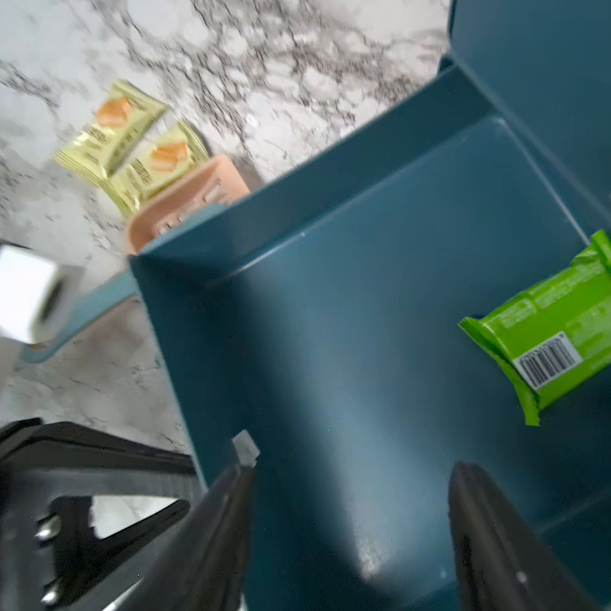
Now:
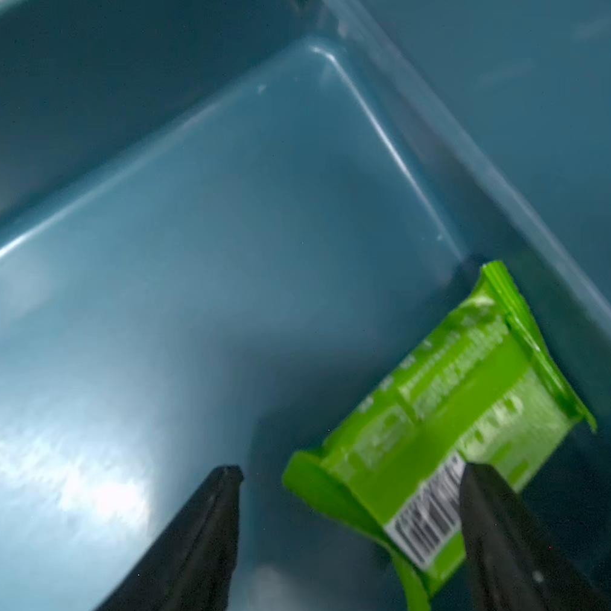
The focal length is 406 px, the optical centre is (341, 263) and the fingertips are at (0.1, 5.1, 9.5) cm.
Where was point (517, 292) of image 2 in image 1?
out of view
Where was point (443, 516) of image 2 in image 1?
[552, 367]
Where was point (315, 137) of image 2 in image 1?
[484, 166]
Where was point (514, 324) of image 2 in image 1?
[609, 266]
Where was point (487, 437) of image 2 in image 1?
[586, 327]
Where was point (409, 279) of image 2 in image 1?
[546, 242]
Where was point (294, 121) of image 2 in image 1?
[473, 158]
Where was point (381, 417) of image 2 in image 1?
[516, 304]
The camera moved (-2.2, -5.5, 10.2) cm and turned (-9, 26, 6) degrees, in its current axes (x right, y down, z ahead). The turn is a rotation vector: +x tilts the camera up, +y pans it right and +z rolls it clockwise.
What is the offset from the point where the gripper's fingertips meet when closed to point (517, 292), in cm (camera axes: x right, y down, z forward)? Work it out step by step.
Same point in image 1: out of view, so can't triangulate
Depth by eye: about 11.3 cm
Right of the camera = (x - centre x) * depth / focal length = (517 - 341) * 11.3 / 406 = 4.9 cm
Down from the camera = (y - centre y) * depth / focal length = (292 - 263) * 11.3 / 406 = 0.8 cm
Offset = (right, down, depth) - fingertips = (4.9, 0.8, 11.3) - (0.1, 5.1, 9.5) = (4.8, -4.3, 1.8) cm
Would the fingertips close on that exact spot? no
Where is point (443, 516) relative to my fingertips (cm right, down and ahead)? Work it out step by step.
Same point in image 1: (552, 367)
Lens distortion: small
Without the rotation = (552, 367) rotated by (9, -26, -6) degrees = (354, 282)
Shift in y = 282 - 516 = -234 px
Pixels from centre = 282 - 263 = 19 px
Depth = (focal length * move down - pixels from centre * move ahead) / shift = (406 * (-5.5) - 19 * 10.2) / (-234) = (-2233 - 193.8) / (-234) = -2426.8 / (-234) = 10.4 cm
Right of the camera: about 2.6 cm
Down from the camera: about 6.1 cm
Offset = (right, down, depth) - fingertips = (2.6, 6.1, 10.4) - (0.1, 5.1, 9.5) = (2.5, 1.0, 0.9) cm
Would the fingertips close on that exact spot? maybe
